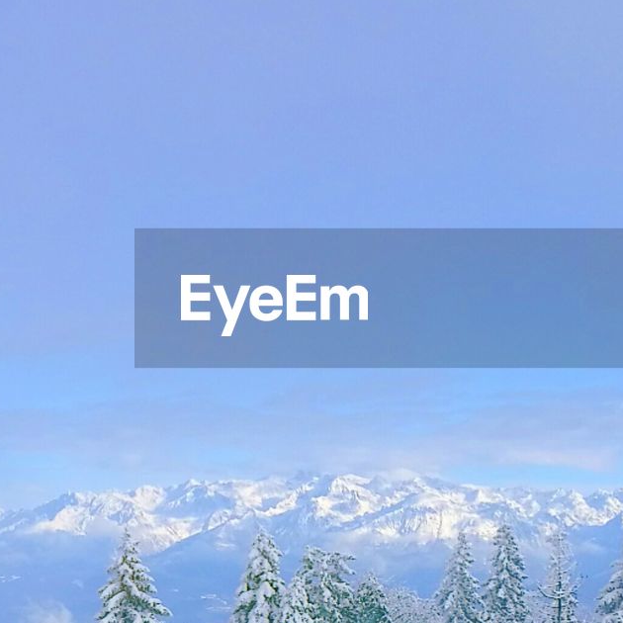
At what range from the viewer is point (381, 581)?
143 ft

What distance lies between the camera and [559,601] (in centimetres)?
3449

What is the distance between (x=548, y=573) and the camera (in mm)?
39080

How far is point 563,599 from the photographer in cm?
3411

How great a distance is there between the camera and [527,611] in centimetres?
4073

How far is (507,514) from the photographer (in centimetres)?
3901

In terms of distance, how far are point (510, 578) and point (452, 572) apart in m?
2.49

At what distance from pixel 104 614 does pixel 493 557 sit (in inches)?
658

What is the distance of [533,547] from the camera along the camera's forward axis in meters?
53.3

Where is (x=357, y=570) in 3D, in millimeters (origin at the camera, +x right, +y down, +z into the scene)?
(1766, 9901, 41199)

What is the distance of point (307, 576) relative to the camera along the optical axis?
1477 inches

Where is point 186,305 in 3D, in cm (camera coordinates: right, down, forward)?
(-189, -9, 1629)

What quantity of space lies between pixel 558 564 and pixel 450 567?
4.97m

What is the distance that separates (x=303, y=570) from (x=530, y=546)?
22.0 m

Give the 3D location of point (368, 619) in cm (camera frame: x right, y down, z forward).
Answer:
(214, 1157, 4047)

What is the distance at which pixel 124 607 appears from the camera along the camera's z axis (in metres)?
31.2
